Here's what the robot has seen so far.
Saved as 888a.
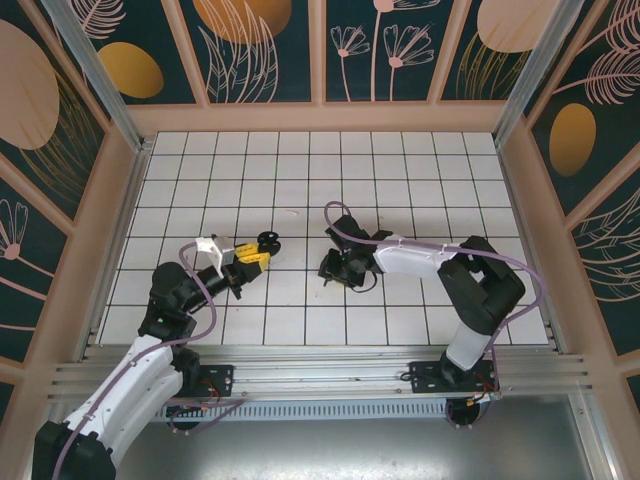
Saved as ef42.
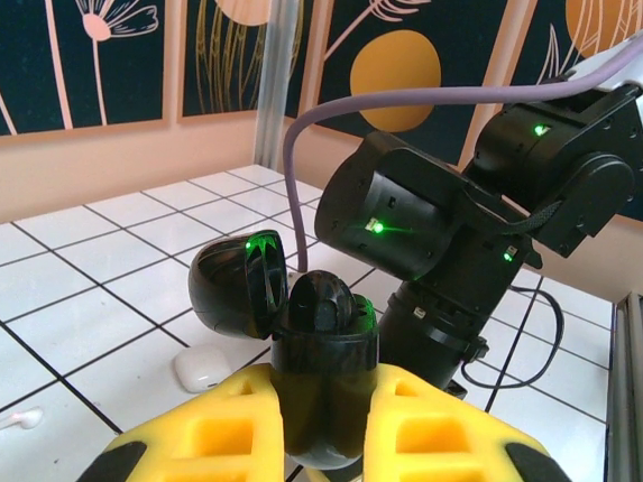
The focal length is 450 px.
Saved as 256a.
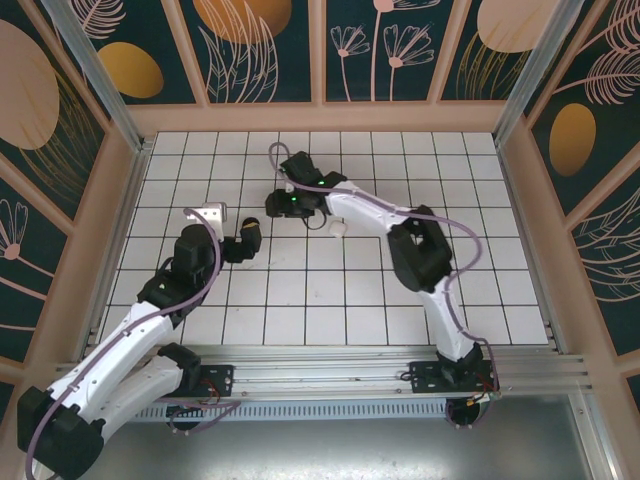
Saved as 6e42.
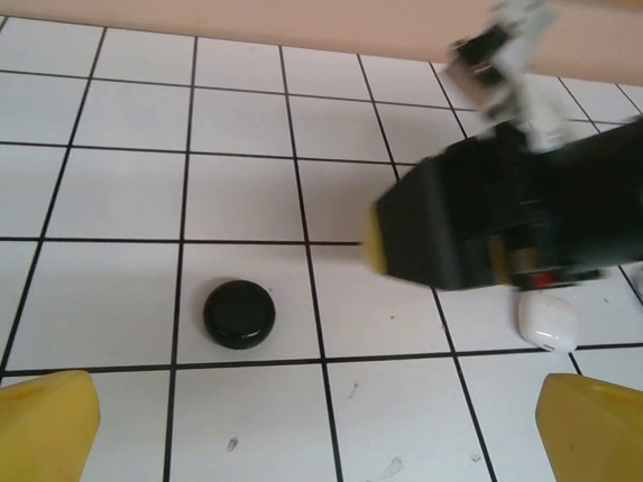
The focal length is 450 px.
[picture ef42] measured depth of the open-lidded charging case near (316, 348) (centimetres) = 7.7
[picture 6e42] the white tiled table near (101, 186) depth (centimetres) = 35.8
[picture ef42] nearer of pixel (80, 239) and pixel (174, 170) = pixel (80, 239)
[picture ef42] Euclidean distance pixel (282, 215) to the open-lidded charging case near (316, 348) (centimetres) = 66.9
